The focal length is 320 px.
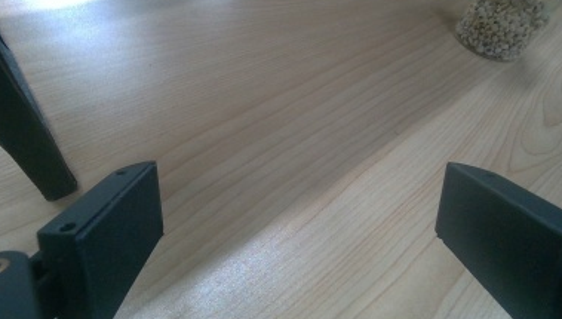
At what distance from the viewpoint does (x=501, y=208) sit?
2.82 inches

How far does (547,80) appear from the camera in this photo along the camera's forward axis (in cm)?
28.1

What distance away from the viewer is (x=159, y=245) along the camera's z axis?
0.138 metres

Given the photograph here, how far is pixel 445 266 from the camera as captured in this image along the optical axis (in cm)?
15.7

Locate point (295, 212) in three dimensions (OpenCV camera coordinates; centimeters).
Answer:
(0.7, 2.6, 16.0)

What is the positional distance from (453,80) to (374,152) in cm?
11.5

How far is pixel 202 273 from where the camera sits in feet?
0.441

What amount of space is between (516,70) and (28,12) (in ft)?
1.266

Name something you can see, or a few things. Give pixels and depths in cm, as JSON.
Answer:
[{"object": "stand", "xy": [8, 117], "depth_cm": 10.0}]

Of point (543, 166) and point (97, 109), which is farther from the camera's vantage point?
point (543, 166)

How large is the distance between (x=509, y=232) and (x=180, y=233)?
120 mm

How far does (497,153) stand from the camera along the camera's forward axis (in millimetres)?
213

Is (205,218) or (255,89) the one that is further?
(255,89)

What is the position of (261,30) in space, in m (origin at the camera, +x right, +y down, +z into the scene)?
(-0.015, -0.101, 0.250)

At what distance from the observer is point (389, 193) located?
0.177 metres

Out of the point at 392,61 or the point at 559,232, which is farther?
the point at 392,61

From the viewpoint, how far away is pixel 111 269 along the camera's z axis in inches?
2.69

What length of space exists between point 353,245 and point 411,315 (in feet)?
0.121
